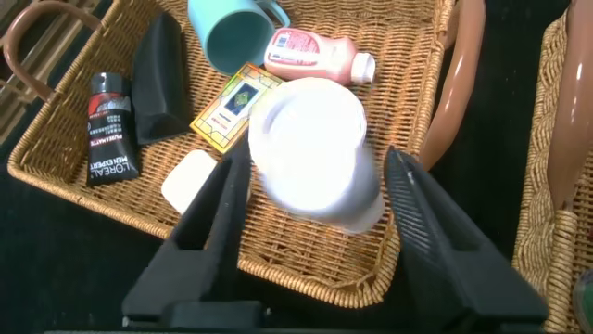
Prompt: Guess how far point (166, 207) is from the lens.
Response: 0.316 meters

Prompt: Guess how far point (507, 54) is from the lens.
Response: 0.281 meters

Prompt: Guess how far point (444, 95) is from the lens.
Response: 0.157 meters

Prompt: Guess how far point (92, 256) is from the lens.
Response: 0.326 meters

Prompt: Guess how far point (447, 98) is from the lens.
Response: 0.155 meters

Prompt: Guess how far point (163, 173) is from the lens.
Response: 0.335 meters

